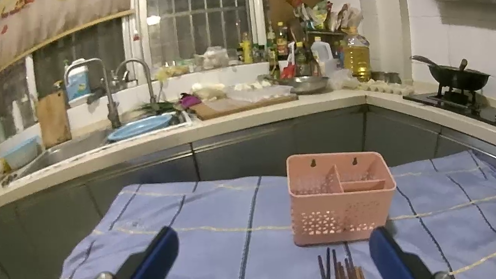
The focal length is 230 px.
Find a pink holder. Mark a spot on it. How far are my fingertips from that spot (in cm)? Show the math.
Where the fingertips would meet: at (272, 229), depth ≈ 13.1 cm
Pink holder: at (339, 199), depth ≈ 31.7 cm
Forward = object depth - fingertip depth = 31.7 - 13.1 = 18.6 cm
Right of the fingertips ≈ 9.4 cm
Down from the fingertips ≈ 0.9 cm
Total distance = √(forward² + right² + down²) = √(18.6² + 9.4² + 0.9²) = 20.9 cm
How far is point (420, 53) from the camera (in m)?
1.06
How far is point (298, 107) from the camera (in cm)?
81.5
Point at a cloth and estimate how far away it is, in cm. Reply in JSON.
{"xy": [231, 250], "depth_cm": 36.5}
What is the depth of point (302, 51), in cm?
114.2
